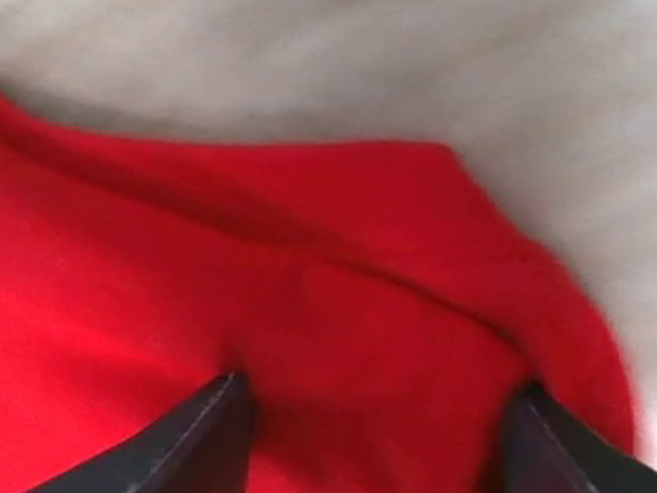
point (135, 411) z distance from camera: 15.9 centimeters.
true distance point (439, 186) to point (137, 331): 6.0 centimeters.
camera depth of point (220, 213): 14.8 centimeters.
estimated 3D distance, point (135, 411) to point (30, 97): 6.1 centimeters.
